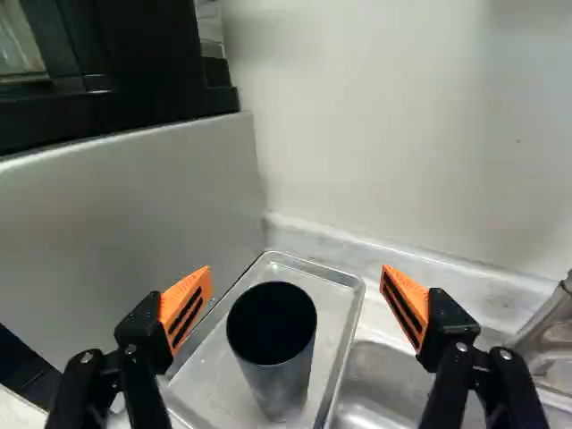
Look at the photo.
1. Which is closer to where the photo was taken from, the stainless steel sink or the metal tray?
the metal tray
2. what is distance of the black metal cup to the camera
approx. 26.7 centimetres
